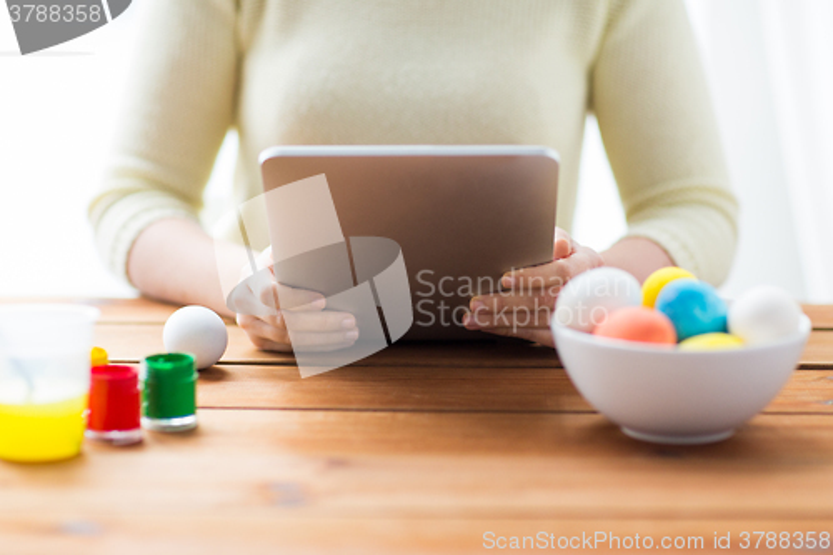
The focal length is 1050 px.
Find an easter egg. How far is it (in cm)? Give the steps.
Position in the image: (595, 297)
Endpoints: (553, 317), (635, 280)
Size in the image = sqrt((635 - 553)**2 + (317 - 280)**2) = 90 px
Real size ~ 5.3 cm
Depth = focal length * real size / size in the image = 1050 * 5.3 / 90 = 61.8 cm
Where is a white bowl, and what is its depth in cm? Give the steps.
Position in the image: (677, 382)
Endpoints: (570, 379), (780, 385)
Size in the image = sqrt((780 - 570)**2 + (385 - 379)**2) = 210 px
Real size ~ 11.5 cm
Depth = focal length * real size / size in the image = 1050 * 11.5 / 210 = 57.5 cm
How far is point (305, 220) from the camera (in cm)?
70.8
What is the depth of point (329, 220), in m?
0.711
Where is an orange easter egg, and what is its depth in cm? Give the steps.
Position in the image: (637, 325)
Endpoints: (597, 325), (675, 330)
Size in the image = sqrt((675 - 597)**2 + (330 - 325)**2) = 78 px
Real size ~ 4.3 cm
Depth = focal length * real size / size in the image = 1050 * 4.3 / 78 = 57.9 cm
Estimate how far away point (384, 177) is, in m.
0.688
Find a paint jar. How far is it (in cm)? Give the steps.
Position in the image: (169, 392)
Endpoints: (169, 430), (170, 354)
Size in the image = sqrt((170 - 169)**2 + (430 - 354)**2) = 76 px
Real size ~ 4.5 cm
Depth = focal length * real size / size in the image = 1050 * 4.5 / 76 = 62.2 cm
